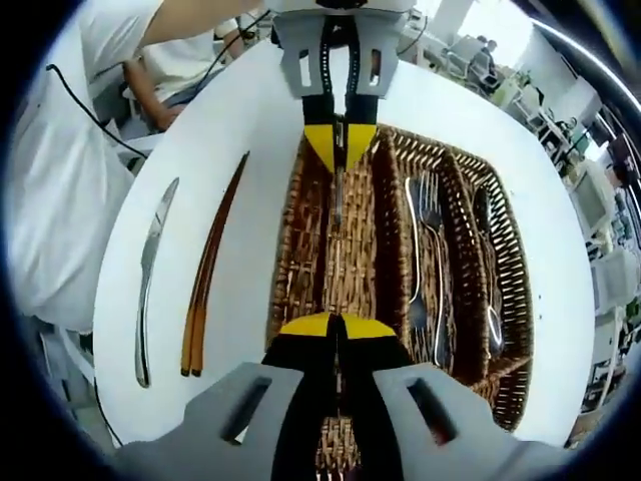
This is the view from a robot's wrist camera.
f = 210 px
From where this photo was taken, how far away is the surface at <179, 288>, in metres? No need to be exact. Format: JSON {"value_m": 0.15}
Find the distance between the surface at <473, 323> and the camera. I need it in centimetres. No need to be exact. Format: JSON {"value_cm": 14}
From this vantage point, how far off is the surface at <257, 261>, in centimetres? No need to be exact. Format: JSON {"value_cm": 18}
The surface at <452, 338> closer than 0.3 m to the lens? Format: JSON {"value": true}
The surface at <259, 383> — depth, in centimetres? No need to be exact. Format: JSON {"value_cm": 5}
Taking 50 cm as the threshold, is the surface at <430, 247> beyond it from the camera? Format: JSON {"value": false}
